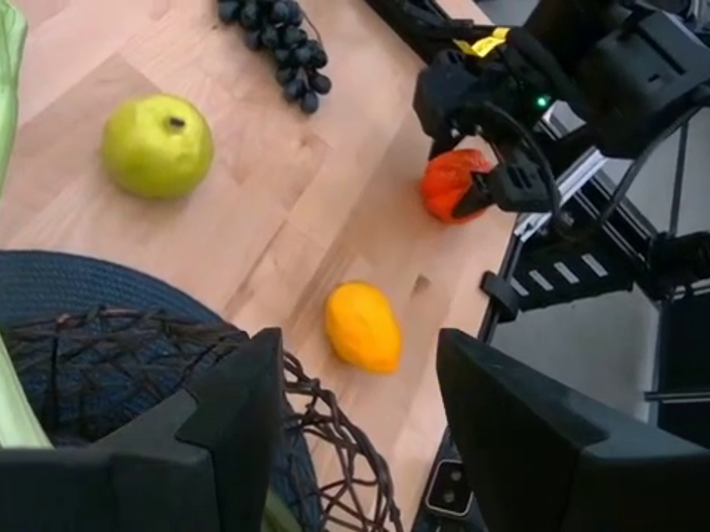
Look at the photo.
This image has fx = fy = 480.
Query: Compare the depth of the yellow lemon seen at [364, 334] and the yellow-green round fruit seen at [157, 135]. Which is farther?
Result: The yellow lemon
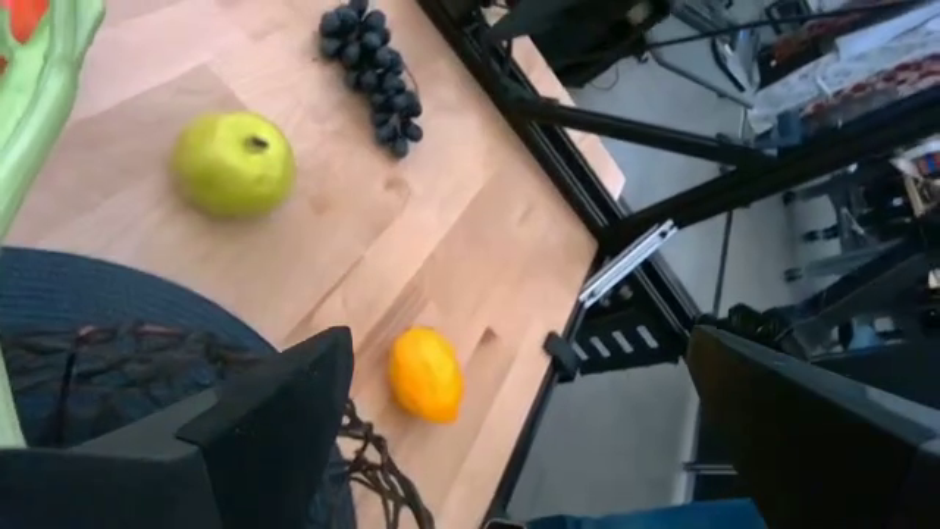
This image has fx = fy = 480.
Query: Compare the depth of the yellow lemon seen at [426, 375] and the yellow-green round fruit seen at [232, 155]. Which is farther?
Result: The yellow lemon
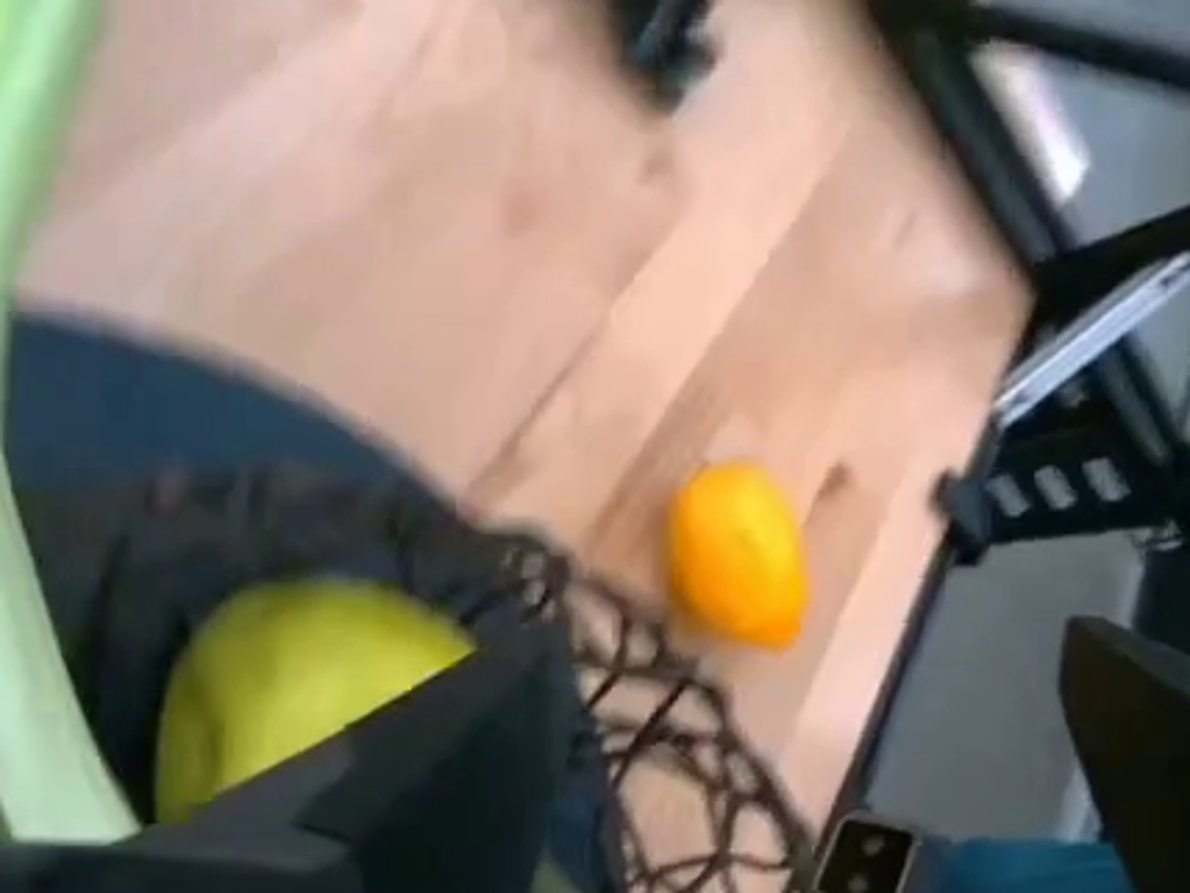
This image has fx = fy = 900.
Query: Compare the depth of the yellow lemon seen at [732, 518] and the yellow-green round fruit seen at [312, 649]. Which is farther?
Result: The yellow lemon
